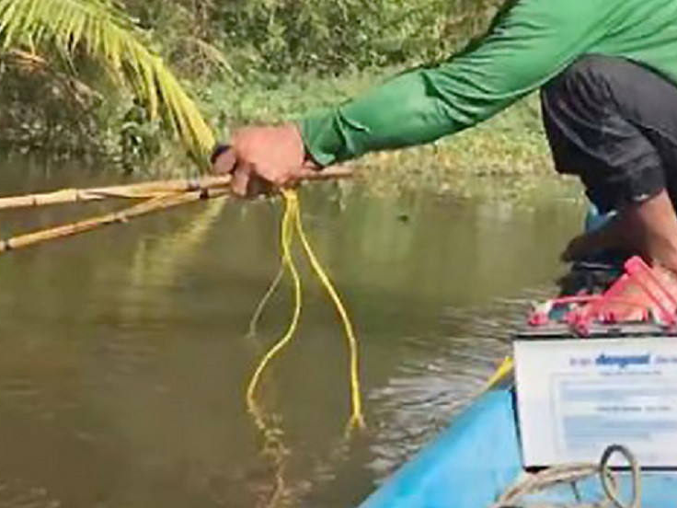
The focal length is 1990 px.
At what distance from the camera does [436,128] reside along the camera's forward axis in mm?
3475

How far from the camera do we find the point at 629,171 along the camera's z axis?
3719mm

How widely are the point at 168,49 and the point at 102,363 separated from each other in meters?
8.61

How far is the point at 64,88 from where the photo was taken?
41.5ft

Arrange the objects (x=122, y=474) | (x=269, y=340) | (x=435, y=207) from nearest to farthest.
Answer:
(x=122, y=474) → (x=269, y=340) → (x=435, y=207)

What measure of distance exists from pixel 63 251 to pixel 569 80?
4629mm

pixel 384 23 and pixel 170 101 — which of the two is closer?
pixel 170 101

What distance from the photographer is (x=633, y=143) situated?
3716mm

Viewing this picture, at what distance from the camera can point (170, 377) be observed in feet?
19.4

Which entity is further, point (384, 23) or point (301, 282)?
point (384, 23)

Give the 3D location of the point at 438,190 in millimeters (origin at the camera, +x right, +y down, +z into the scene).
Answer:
(551, -348, 11017)

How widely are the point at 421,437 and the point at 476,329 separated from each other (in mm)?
1506

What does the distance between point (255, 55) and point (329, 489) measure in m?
10.8

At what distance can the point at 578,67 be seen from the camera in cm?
361

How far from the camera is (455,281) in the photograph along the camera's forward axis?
25.6ft

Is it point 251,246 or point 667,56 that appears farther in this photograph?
point 251,246

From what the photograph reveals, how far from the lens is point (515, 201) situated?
10.7 meters

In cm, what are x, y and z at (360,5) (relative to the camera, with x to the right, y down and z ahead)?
(17, -198, 1581)

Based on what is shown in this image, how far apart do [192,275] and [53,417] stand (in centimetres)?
224

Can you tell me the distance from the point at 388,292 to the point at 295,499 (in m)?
2.73

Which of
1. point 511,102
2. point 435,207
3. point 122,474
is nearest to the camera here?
point 511,102

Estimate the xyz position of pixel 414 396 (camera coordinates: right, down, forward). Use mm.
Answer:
(223, 418, 5853)

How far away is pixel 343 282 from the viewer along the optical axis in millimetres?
7590
